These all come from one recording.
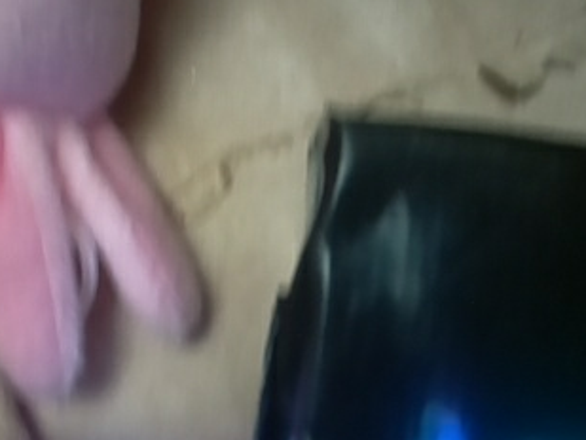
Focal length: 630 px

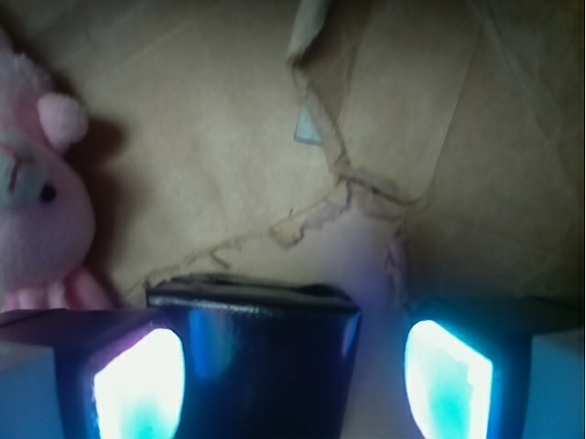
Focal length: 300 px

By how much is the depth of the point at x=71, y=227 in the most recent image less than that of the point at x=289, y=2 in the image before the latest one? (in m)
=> 0.022 metres.
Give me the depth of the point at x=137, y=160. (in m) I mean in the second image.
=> About 0.086 metres.
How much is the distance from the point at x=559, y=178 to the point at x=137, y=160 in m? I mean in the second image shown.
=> About 0.115 metres.
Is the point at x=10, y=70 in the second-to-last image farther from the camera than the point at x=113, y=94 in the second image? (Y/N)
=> N.
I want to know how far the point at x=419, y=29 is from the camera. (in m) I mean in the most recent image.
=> About 0.075 metres.
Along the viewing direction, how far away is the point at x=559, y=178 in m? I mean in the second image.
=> About 0.072 metres.
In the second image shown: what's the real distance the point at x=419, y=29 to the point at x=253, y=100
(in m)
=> About 0.048 metres.
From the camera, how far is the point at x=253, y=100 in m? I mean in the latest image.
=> About 0.083 metres.
